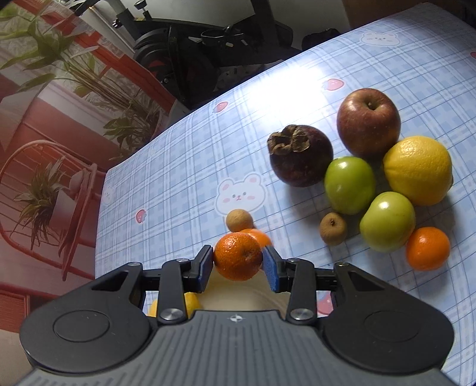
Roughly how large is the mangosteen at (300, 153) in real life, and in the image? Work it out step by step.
Actual size ≈ 5.7 cm
Edges: (296, 125), (306, 187)
Apparent size = √((306 − 296)² + (187 − 125)²) = 63 px
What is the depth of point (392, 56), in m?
0.212
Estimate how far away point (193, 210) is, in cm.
29.7
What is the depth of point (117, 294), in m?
0.061
